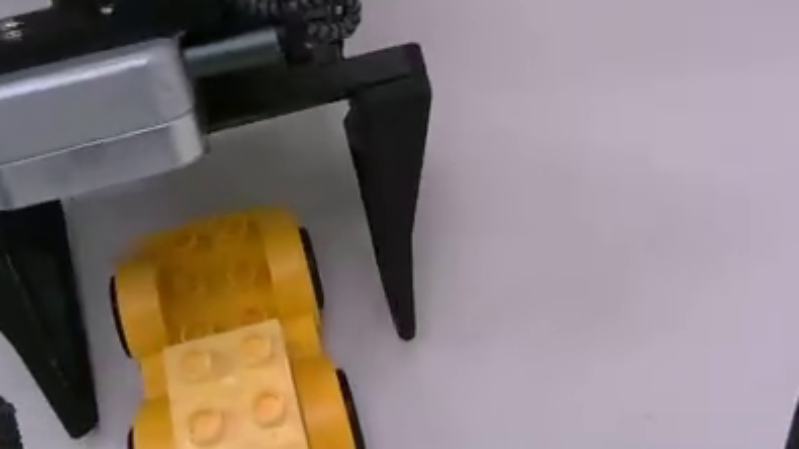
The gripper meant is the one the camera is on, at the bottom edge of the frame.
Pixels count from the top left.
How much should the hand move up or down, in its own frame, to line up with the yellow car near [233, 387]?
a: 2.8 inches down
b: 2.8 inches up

a

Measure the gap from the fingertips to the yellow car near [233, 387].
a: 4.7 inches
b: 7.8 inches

a

